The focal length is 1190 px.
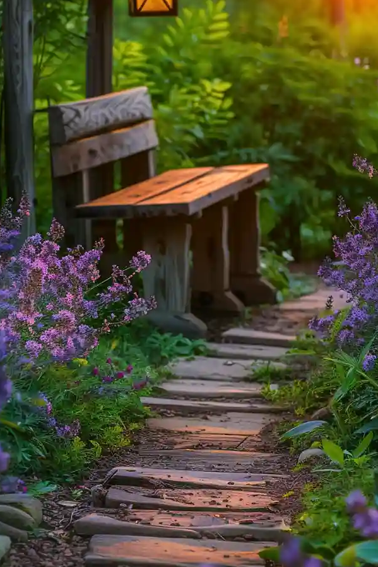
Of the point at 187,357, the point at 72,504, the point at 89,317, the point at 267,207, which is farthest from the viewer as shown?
the point at 267,207

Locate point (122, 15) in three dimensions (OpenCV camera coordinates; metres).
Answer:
(-1.03, -4.17, 18.50)

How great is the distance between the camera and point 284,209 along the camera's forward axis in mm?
9581

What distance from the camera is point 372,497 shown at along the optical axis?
3691 millimetres

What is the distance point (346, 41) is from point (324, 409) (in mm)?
7741

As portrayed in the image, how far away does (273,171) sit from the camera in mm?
9632

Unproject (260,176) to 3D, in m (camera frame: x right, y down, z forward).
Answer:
(0.49, -0.73, 8.17)

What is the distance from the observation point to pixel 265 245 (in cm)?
942

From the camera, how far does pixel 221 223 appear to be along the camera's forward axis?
757cm

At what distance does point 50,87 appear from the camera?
26.9 feet

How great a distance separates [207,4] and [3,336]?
6.93 meters

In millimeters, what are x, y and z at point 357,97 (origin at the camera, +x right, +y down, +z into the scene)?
(1389, -1535, 9743)

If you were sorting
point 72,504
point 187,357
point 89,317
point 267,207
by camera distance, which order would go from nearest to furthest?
point 72,504, point 89,317, point 187,357, point 267,207

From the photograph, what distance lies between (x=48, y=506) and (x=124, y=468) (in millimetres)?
390

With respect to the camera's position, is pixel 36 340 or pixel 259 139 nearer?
pixel 36 340

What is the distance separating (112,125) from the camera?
7417 mm

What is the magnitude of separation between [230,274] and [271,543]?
457cm

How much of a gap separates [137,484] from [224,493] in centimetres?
33

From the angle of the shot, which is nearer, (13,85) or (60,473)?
(60,473)

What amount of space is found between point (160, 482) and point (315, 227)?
5.78 m

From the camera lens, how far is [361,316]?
4.62 metres

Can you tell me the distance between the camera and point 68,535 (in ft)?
12.7

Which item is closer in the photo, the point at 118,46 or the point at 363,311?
the point at 363,311
